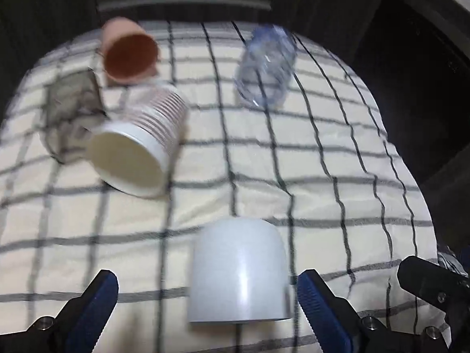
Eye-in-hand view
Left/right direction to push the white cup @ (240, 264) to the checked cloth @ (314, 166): right.
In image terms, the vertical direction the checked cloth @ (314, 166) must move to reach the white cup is down.
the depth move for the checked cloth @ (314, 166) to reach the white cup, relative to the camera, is closer
